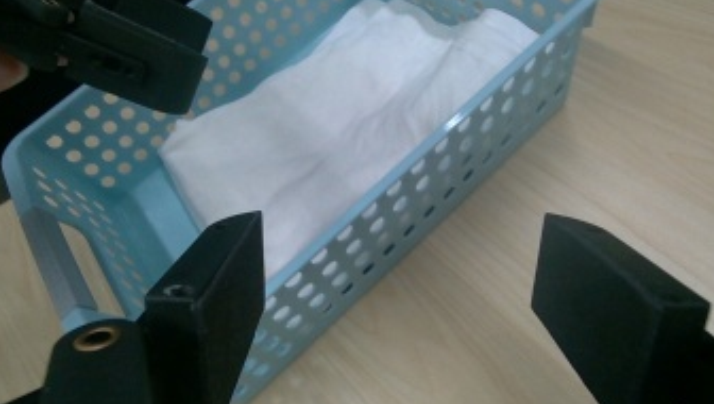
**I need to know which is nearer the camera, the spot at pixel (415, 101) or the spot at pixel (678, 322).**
spot at pixel (678, 322)

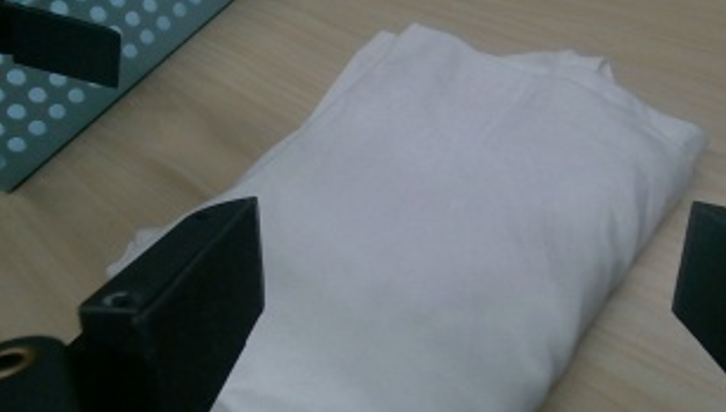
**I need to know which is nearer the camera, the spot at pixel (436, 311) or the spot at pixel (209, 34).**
spot at pixel (436, 311)

